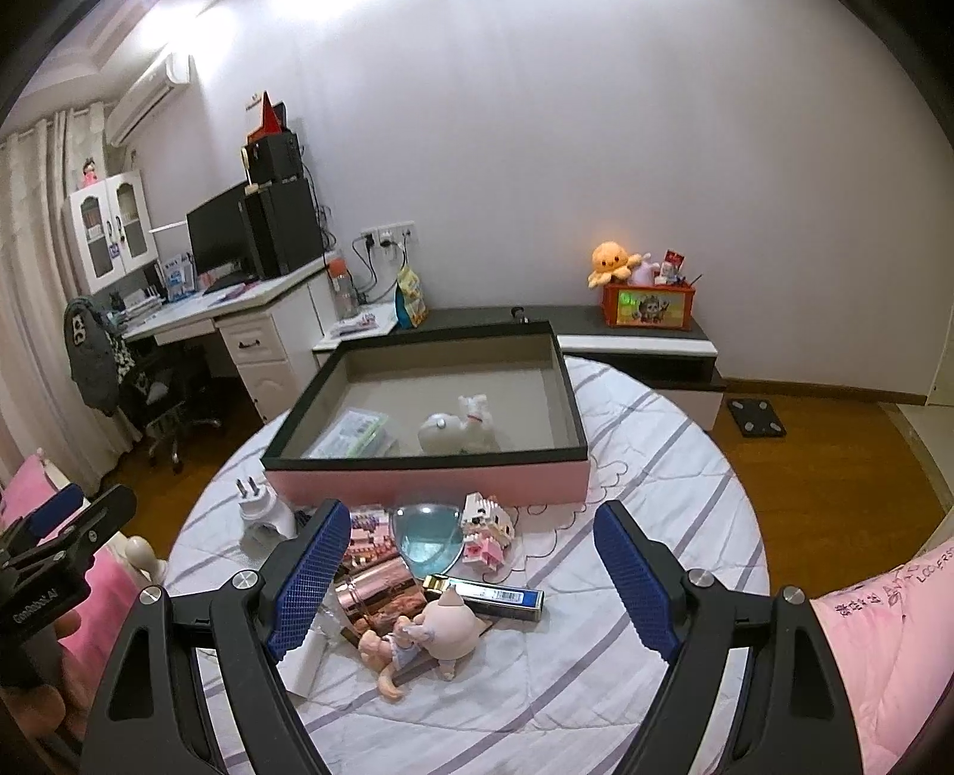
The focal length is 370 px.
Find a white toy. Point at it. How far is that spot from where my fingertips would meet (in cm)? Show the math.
Where the fingertips would meet: at (472, 510), depth ≈ 12.9 cm
White toy: at (445, 434), depth ≈ 30.9 cm
Ahead = object depth - fingertip depth = 30.9 - 12.9 = 18.0 cm
Right of the fingertips ≈ -2.1 cm
Down from the fingertips ≈ -1.5 cm
Distance = sqrt(ahead^2 + right^2 + down^2) = sqrt(18.0^2 + (-2.1)^2 + (-1.5)^2) = 18.2 cm
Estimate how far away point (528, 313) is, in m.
1.370
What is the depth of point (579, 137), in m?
1.014
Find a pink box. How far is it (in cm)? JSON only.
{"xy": [409, 378], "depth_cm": 46.8}
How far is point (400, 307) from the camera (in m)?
1.350
